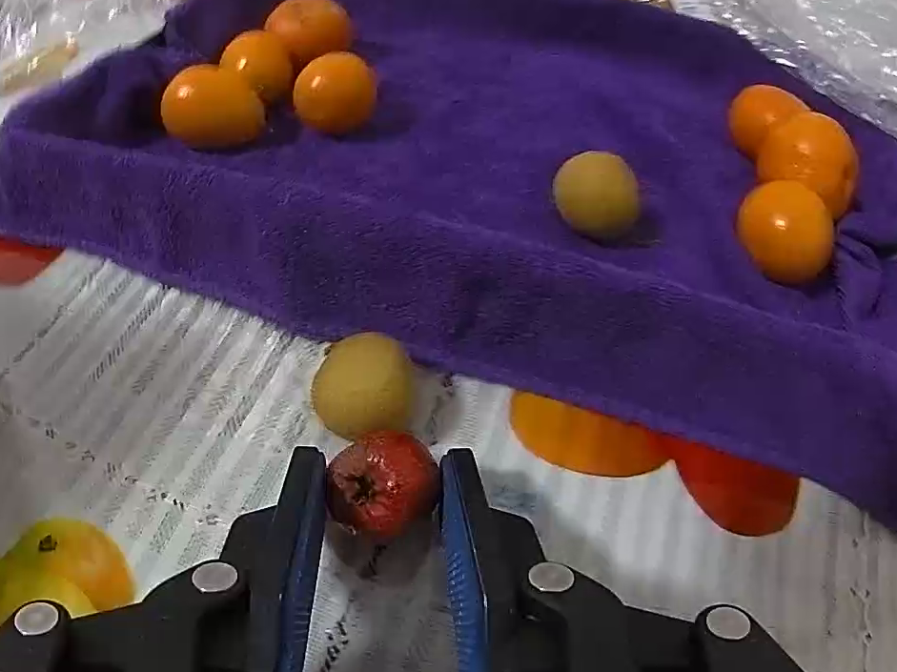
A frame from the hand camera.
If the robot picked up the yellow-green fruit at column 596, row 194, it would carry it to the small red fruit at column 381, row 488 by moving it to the left in the frame.
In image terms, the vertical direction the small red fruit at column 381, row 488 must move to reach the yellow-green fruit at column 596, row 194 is up.
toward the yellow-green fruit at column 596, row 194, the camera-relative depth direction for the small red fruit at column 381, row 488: farther
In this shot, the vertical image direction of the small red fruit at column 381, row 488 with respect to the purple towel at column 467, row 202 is down.
